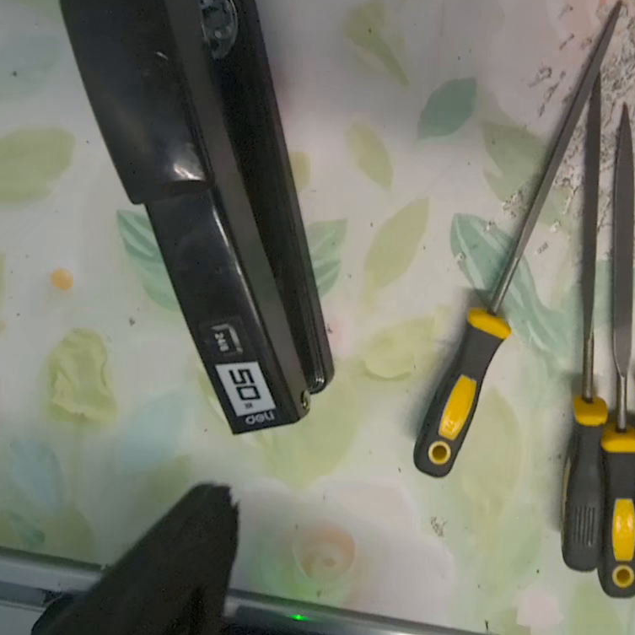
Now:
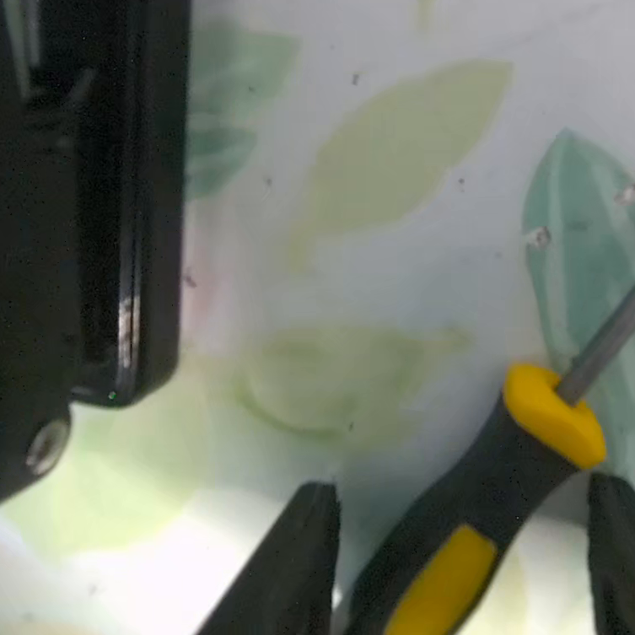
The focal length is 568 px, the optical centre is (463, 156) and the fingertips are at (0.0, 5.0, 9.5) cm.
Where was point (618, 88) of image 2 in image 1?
[469, 191]
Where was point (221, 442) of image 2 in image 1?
[361, 398]
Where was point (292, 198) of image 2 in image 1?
[361, 279]
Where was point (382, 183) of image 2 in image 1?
[394, 260]
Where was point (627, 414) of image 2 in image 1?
[522, 314]
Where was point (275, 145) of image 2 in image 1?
[348, 261]
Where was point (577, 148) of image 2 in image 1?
[462, 218]
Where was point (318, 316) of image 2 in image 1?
[385, 324]
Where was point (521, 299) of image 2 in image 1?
[463, 283]
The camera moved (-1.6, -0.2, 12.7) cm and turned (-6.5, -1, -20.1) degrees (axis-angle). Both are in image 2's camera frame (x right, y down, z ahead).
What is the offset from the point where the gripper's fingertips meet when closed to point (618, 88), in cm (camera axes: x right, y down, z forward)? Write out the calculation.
Same point in image 1: (469, 191)
Lens distortion: small
Corrected for the turn = (469, 191) rotated by (6.5, 1, 20.1) degrees = (478, 129)
Shift in x = 478 - 618 = -140 px
Pixels from centre = 478 - 463 = 15 px
Depth = (focal length × move right - pixels from centre × move ahead) / shift = (568 × (-1.6) - 15 × 12.7) / (-140) = (-908.8 - 190.5) / (-140) = -1099.3 / (-140) = 7.9 cm
Right of the camera = (x - centre x) × depth / focal length = (618 - 463) × 7.9 / 568 = 2.2 cm
Down from the camera = (y - centre y) × depth / focal length = (88 - 156) × 7.9 / 568 = -0.9 cm
From the fingertips = (right, down, depth) - fingertips = (2.2, -0.9, 7.9) - (0.0, 5.0, 9.5) = (2.2, -5.9, -1.6) cm
If I closed now, would that point be between the fingertips? no
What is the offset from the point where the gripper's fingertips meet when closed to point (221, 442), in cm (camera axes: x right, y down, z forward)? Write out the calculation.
Same point in image 1: (361, 398)
Lens distortion: small, but non-square pixels can throw off triangulation
Depth by eye ≈ 9.5 cm
Right of the camera ≈ -4.1 cm
Down from the camera ≈ 4.5 cm
From the fingertips = (right, down, depth) - fingertips = (-4.1, 4.5, 9.5) - (0.0, 5.0, 9.5) = (-4.1, -0.5, 0.0) cm
If I closed now, would that point be between the fingertips? maybe
